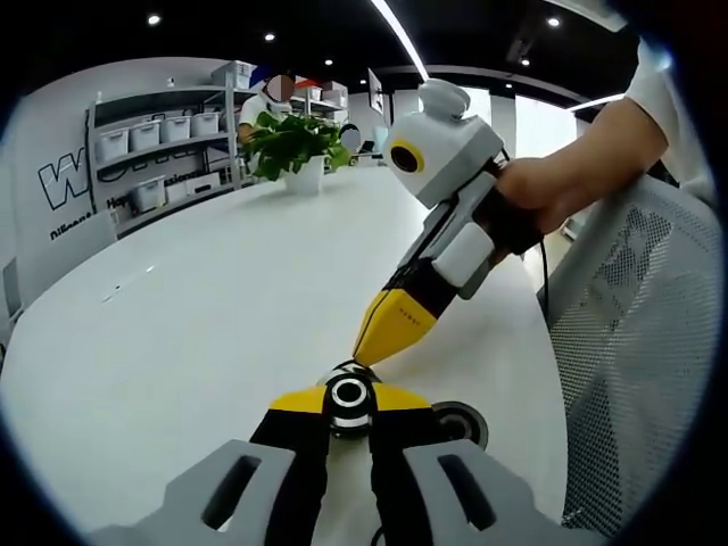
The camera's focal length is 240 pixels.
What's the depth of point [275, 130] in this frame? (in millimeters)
Roughly 647 mm.

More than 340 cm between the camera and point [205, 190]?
No.

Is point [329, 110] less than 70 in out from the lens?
No.

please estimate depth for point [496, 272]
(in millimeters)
Roughly 271 mm.

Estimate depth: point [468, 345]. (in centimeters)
Roughly 17.3 cm.

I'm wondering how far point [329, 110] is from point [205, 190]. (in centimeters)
Roughly 296.1 cm.

